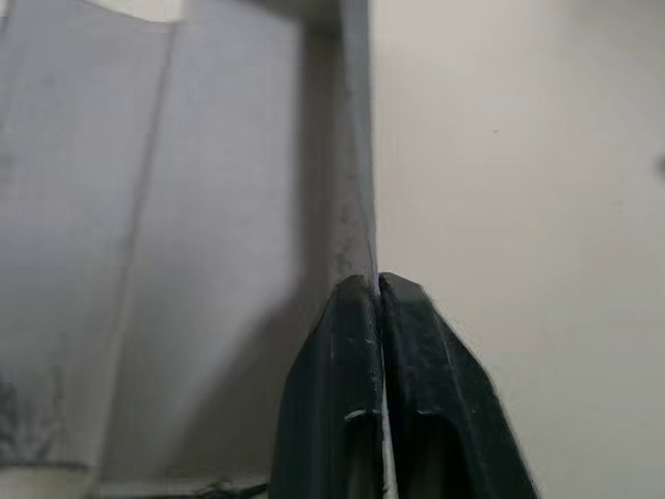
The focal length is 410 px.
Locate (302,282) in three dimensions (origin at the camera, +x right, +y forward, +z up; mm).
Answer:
(-8, 107, -8)

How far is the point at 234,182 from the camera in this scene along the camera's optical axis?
117mm

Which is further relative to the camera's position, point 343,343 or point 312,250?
point 312,250

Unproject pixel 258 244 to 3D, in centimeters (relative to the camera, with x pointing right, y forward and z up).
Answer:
(-2.0, 11.1, 0.2)

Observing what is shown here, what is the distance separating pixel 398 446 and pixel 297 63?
0.404ft

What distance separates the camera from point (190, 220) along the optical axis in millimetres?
109

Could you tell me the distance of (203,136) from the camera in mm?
121

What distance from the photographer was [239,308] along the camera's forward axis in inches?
3.93

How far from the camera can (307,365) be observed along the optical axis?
67mm

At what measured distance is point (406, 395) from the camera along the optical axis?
6.1cm

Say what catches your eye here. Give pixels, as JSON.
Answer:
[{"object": "case wall", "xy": [353, 207]}]

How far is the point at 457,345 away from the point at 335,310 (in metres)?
0.022

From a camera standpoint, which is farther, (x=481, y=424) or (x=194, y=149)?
(x=194, y=149)

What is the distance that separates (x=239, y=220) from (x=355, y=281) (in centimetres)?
4.3

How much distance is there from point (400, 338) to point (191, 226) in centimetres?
6.7

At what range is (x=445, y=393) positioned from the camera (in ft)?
0.199

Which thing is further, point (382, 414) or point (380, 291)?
point (380, 291)

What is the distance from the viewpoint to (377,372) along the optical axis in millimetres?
63
